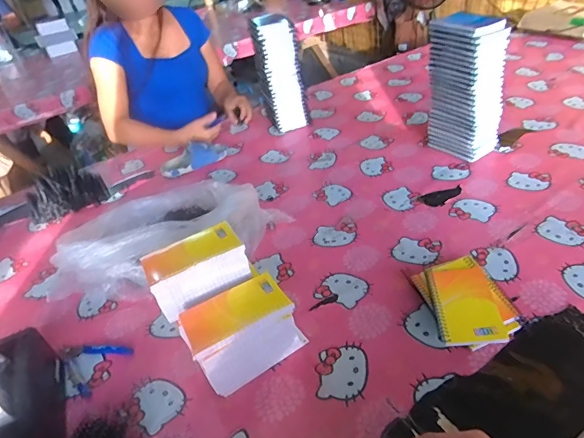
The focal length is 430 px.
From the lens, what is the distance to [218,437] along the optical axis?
54.7 centimetres

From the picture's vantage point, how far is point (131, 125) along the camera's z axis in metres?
1.32

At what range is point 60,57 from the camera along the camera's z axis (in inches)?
100.13

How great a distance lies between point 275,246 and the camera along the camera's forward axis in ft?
2.72

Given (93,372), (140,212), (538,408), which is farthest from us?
(140,212)

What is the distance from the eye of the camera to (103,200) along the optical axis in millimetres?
1087

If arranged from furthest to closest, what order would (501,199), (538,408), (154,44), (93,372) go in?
(154,44) > (501,199) > (93,372) > (538,408)

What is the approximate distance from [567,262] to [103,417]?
715mm

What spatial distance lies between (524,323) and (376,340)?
206 mm

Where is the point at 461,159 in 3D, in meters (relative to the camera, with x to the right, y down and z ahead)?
(0.402, -0.140, 0.988)

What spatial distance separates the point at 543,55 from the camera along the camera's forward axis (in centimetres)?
149.7

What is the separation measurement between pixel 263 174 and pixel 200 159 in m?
0.18

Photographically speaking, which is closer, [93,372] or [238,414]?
[238,414]

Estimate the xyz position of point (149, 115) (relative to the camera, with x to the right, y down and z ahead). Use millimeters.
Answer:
(-451, -331, 1430)

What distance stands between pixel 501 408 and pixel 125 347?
1.788 feet

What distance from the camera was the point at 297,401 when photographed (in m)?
0.57

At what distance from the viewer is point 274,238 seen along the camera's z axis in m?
0.85

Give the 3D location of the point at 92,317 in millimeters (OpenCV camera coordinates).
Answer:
(-337, 169, 768)

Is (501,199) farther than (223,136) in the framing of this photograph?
No

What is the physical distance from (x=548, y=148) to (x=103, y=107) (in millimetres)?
1230

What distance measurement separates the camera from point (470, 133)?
0.95m

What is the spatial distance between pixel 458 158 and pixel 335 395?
2.180 ft

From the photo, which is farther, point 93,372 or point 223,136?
point 223,136
